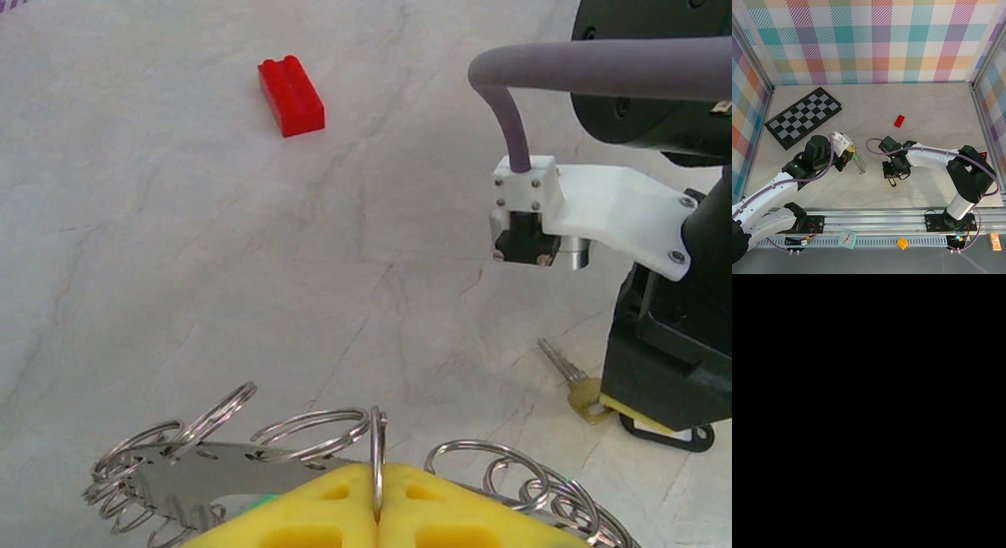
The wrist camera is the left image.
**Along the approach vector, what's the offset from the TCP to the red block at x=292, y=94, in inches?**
The gripper's remaining advance to be level with the red block at x=292, y=94 is 13.4 in.

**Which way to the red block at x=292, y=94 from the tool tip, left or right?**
Horizontally, the red block at x=292, y=94 is offset from the gripper to the left.

